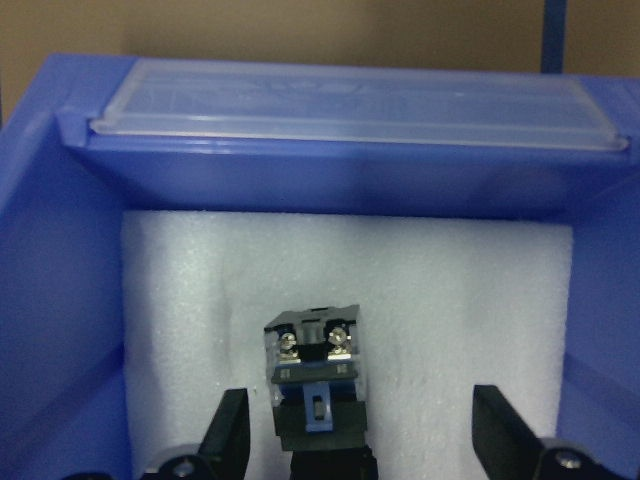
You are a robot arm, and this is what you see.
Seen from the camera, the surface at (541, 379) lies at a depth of 18.2 cm.
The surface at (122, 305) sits 17.4 cm from the camera.
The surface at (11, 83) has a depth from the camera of 19.1 cm.
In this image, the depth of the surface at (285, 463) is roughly 18.1 cm.
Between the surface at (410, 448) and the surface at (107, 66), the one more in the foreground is the surface at (107, 66).
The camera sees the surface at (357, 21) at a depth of 19.6 cm.
